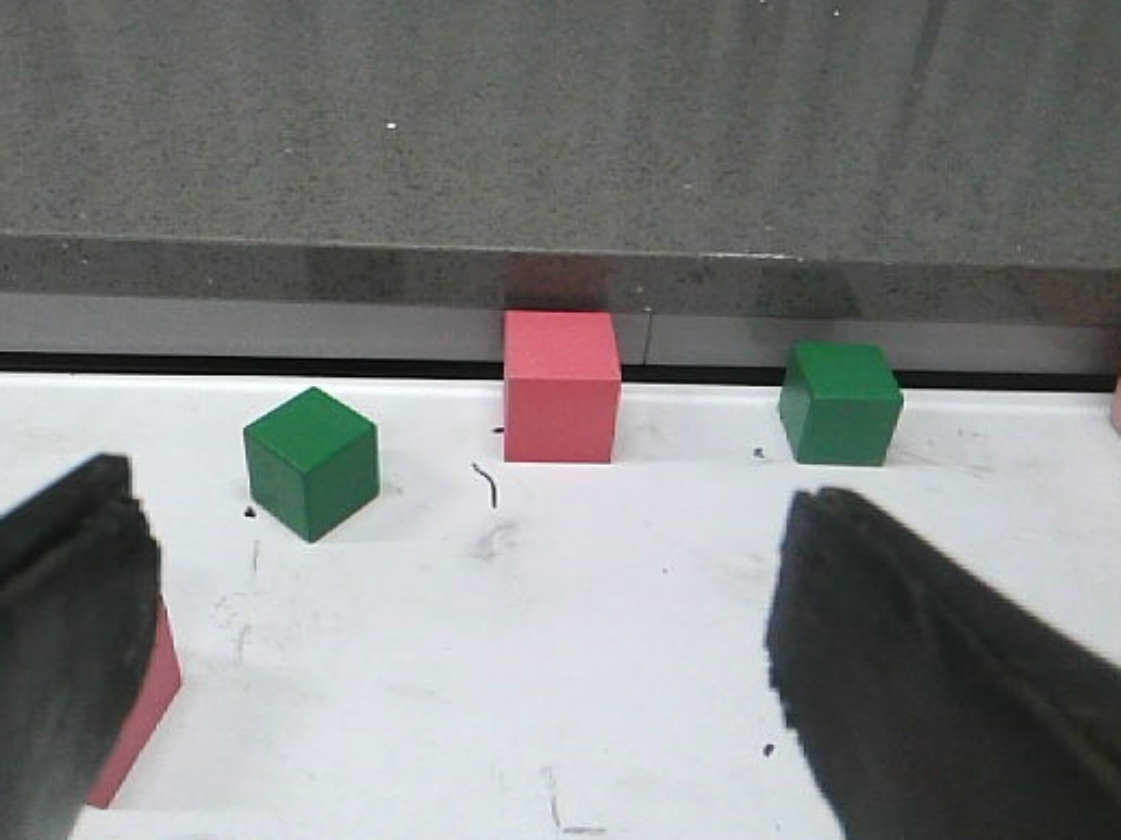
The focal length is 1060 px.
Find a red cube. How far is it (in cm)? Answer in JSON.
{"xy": [561, 354], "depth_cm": 56.5}
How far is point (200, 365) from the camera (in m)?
0.645
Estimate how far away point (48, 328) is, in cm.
62.8
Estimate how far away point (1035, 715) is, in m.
0.074
